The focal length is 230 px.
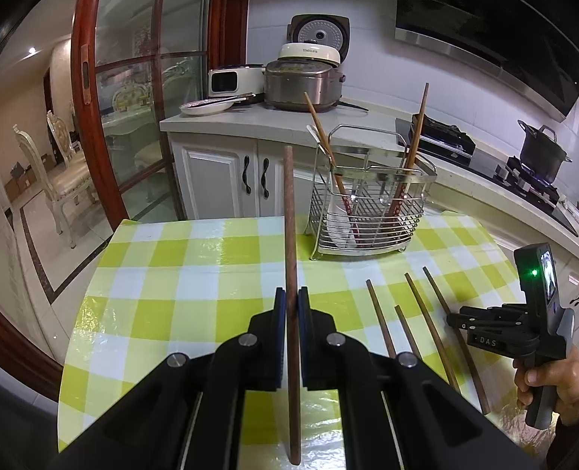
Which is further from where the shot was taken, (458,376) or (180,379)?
(458,376)

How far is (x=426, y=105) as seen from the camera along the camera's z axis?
0.776 meters

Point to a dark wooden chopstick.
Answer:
(291, 254)

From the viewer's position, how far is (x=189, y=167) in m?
0.779

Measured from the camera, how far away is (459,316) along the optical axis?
0.727 ft

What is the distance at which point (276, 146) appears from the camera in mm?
594

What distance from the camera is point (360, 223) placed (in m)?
0.281

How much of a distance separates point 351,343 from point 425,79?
110.9cm

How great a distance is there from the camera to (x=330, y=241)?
302 mm

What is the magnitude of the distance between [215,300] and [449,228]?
0.470 meters

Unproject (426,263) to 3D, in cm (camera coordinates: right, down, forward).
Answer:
(22.4, 4.6, 33.1)

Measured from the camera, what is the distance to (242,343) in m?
0.076

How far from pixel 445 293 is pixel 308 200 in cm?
45.9

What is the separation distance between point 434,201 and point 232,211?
2.168 feet

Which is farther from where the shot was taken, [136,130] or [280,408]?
[136,130]

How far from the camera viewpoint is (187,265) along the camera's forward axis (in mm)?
306

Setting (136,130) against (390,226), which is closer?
(390,226)

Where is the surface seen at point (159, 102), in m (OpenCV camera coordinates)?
(-0.564, -0.575, 0.763)
